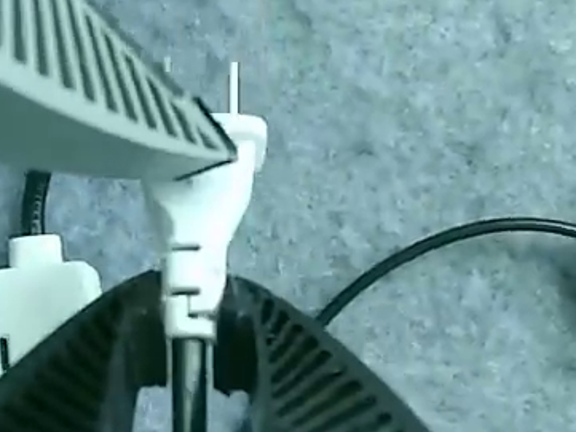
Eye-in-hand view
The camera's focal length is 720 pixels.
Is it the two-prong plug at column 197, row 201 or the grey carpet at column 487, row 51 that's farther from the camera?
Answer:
I think the grey carpet.
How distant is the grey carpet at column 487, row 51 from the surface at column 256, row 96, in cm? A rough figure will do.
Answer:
I'd say 7 cm.
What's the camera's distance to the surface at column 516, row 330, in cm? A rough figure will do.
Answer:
Somewhere near 19 cm.
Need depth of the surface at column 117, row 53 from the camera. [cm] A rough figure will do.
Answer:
It's about 10 cm away.
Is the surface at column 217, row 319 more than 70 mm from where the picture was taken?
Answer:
yes
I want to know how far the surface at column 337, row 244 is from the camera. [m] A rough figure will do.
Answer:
The surface at column 337, row 244 sits about 0.18 m away.
